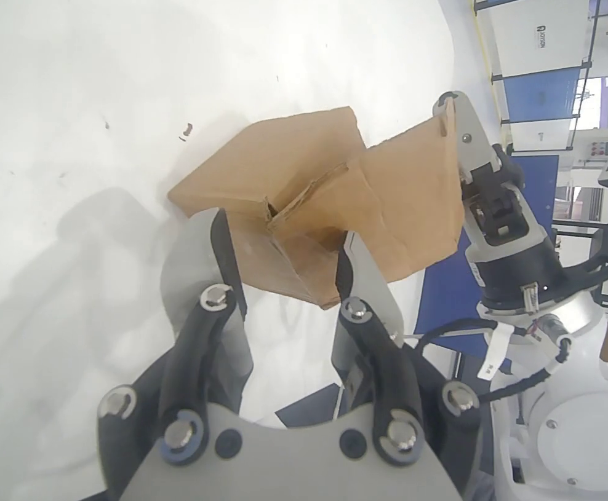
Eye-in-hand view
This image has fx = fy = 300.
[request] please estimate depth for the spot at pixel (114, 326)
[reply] 14.9 centimetres
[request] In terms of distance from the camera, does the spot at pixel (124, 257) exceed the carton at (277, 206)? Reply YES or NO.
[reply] YES
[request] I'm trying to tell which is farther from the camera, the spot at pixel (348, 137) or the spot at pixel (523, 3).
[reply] the spot at pixel (523, 3)
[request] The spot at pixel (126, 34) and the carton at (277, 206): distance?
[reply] 11.7 centimetres
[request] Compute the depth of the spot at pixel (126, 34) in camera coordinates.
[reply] 13.3 centimetres
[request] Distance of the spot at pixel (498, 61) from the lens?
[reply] 352.4 centimetres
